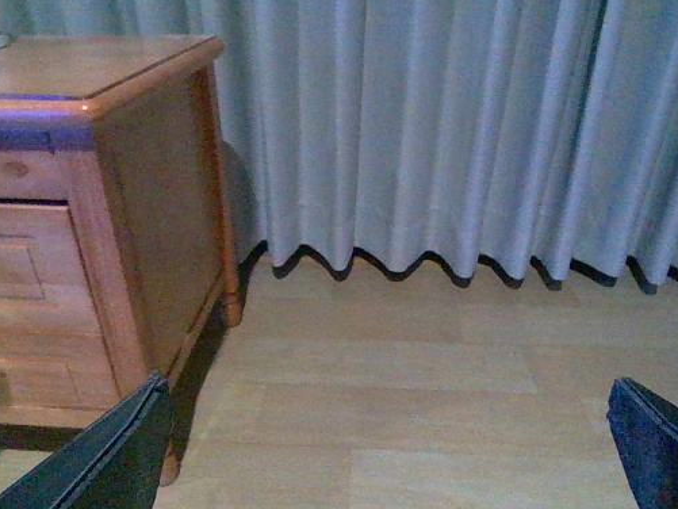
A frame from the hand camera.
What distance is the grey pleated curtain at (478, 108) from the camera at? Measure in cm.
95.7 cm
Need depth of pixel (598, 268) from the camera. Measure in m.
1.117 m
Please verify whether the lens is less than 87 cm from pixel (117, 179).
yes
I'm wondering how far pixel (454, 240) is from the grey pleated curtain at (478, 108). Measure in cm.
27.3 cm
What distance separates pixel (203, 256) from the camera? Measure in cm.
76.4 cm
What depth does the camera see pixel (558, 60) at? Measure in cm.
86.7 cm
